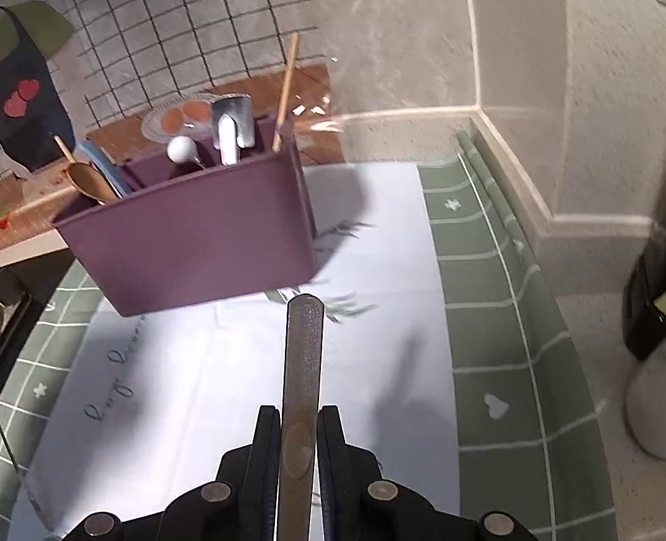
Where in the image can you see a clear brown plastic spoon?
[301, 383]

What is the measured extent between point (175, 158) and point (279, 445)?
232 mm

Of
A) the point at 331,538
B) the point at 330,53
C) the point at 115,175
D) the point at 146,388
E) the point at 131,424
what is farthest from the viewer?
the point at 330,53

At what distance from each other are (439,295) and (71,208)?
11.30 inches

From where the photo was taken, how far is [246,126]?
263 millimetres

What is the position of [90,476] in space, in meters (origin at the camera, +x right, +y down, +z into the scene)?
(-0.159, 0.132, 0.187)

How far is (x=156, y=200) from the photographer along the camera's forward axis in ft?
0.731

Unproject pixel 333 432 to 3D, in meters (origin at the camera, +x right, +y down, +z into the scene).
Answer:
(0.001, 0.047, 0.104)

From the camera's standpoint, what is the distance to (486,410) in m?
0.188

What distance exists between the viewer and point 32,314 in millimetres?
325

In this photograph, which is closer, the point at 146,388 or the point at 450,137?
the point at 146,388

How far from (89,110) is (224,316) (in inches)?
13.16

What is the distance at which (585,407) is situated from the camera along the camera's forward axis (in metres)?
0.151

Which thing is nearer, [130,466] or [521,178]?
[130,466]

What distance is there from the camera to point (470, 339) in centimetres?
22.3

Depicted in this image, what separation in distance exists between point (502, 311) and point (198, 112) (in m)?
0.359

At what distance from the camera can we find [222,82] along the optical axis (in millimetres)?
358

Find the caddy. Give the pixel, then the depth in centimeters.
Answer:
(202, 246), 25.2 centimeters

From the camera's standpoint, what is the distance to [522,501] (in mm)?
146
